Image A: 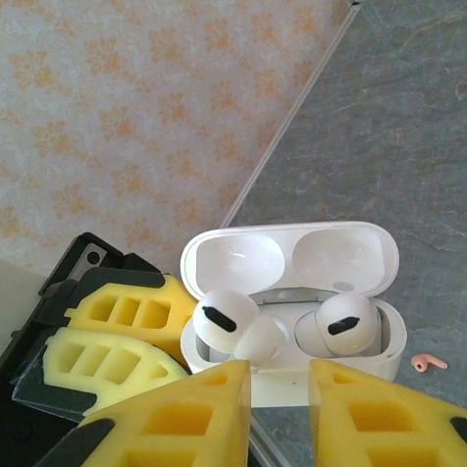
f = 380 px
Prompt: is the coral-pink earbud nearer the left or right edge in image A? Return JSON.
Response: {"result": "right"}

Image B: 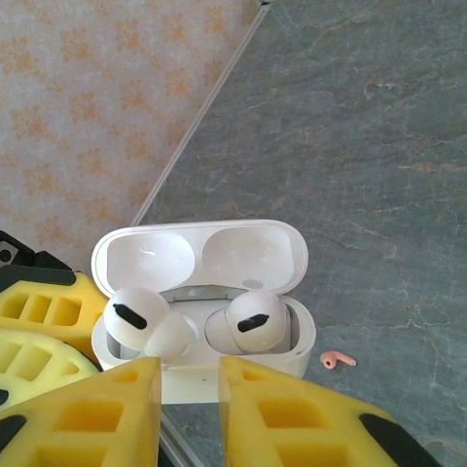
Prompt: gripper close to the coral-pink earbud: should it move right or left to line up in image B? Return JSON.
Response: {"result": "right"}

